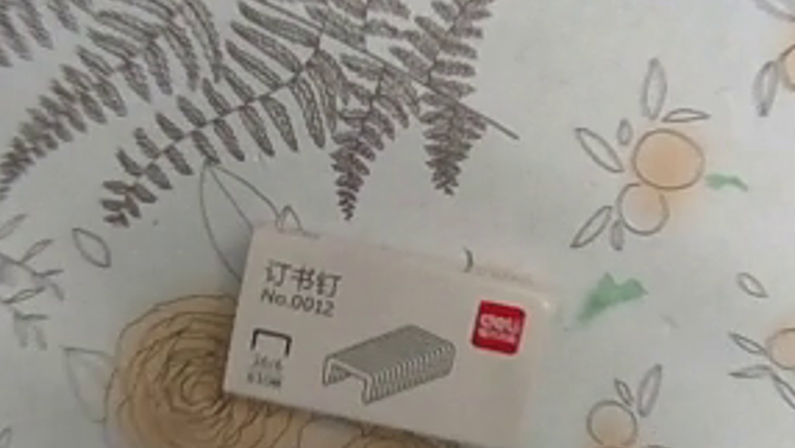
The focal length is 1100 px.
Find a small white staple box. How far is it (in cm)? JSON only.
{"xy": [357, 332], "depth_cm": 19.5}
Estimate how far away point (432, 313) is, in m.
0.19
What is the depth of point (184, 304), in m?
0.21
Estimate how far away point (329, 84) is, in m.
0.20
